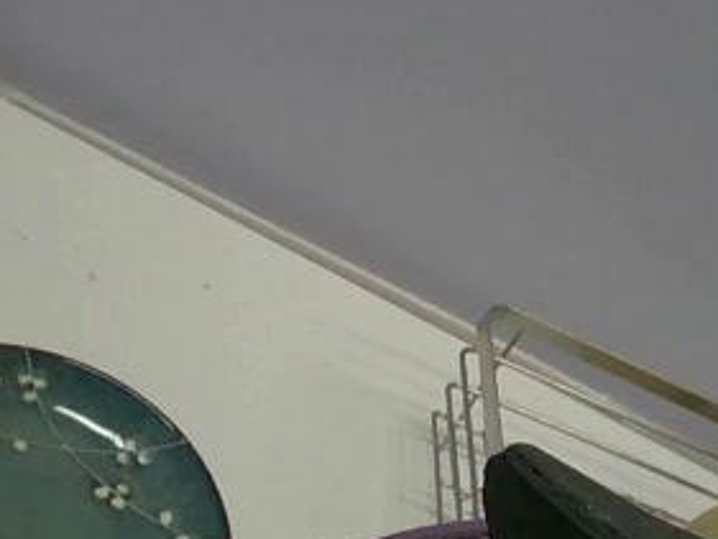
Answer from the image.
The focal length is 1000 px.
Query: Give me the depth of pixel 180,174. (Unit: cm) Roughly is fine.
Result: Measured from the camera, pixel 180,174 is 78 cm away.
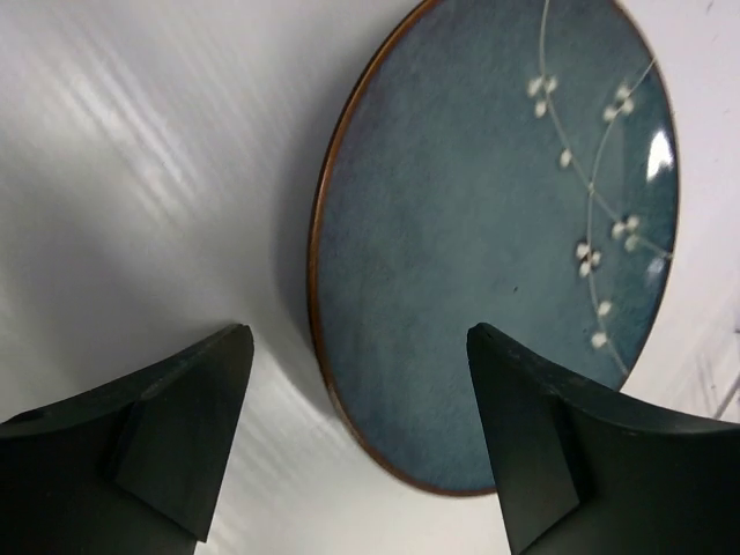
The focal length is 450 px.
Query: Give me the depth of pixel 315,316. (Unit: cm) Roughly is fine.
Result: Measured from the camera, pixel 315,316 is 14 cm away.
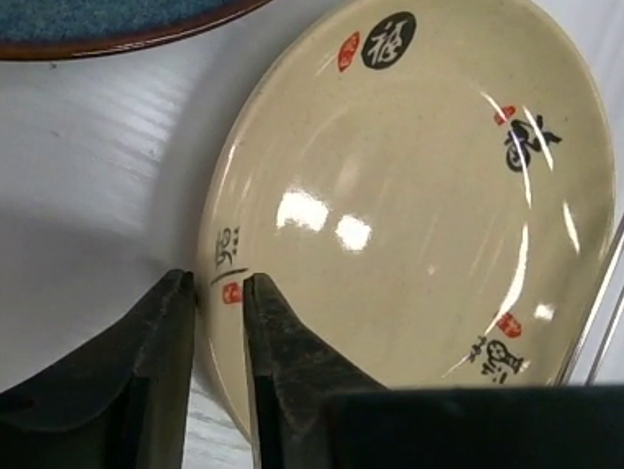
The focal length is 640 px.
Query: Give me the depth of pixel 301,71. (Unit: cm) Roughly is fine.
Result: Measured from the camera, pixel 301,71 is 16 cm away.
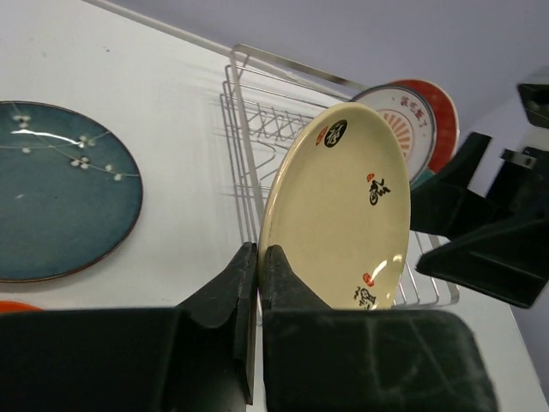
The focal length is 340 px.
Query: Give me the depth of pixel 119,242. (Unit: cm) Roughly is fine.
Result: Measured from the camera, pixel 119,242 is 36 cm away.
